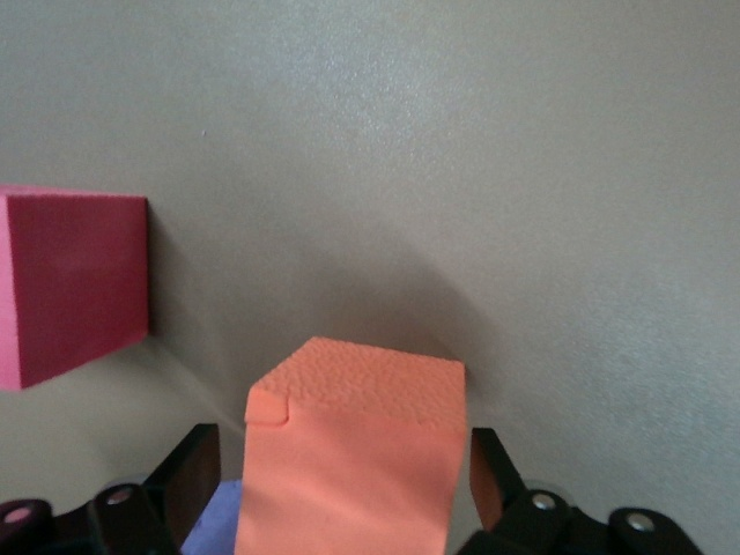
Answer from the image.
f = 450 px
**Sliding the crimson block at (71, 283) away from the orange block at (353, 463)? Push it right or left, as the camera sees it?**
Left.

**Reading the scene right to left like a line of text, which comes first, the crimson block at (71, 283) or the orange block at (353, 463)?**
The orange block.

